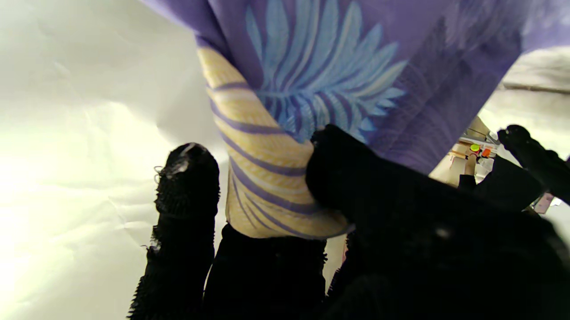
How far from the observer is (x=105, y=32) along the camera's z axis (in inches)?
17.29

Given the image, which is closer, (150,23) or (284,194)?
(284,194)

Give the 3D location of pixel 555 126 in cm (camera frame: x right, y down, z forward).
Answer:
(43.8, -5.7, 37.6)

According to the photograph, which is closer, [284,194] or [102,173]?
[284,194]

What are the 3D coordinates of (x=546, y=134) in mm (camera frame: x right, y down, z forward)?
(436, -47, 389)

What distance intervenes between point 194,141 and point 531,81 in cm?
69.1

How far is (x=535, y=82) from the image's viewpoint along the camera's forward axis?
1.286ft

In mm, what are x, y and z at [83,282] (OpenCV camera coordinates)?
(-488, 300, 598)

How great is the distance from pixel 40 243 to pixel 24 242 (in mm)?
28

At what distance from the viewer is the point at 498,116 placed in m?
0.43

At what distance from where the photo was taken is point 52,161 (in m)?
0.45

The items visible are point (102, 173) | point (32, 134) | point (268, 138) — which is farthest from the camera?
point (102, 173)

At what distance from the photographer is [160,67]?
514mm

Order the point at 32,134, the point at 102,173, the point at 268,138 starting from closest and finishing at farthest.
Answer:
the point at 268,138
the point at 32,134
the point at 102,173

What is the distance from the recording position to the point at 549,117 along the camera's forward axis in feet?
1.25

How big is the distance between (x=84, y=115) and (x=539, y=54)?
0.71 metres

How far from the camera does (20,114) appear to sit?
0.40 metres

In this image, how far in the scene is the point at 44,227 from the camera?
0.50m

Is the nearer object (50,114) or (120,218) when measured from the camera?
(50,114)

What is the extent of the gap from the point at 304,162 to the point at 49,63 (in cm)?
53.2

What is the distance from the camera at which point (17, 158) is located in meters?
0.41

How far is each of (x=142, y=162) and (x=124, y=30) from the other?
277 millimetres

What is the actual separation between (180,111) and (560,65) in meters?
0.66
